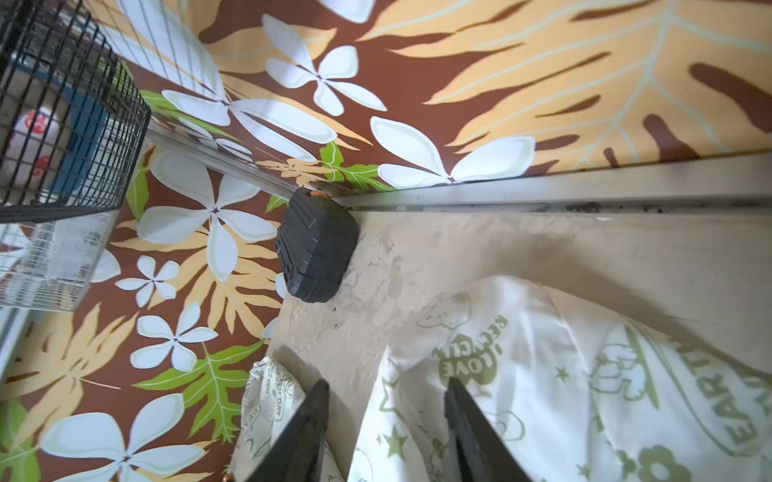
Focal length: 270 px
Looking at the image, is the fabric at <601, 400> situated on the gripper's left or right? right
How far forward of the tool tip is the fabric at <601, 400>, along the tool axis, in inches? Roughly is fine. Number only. 1
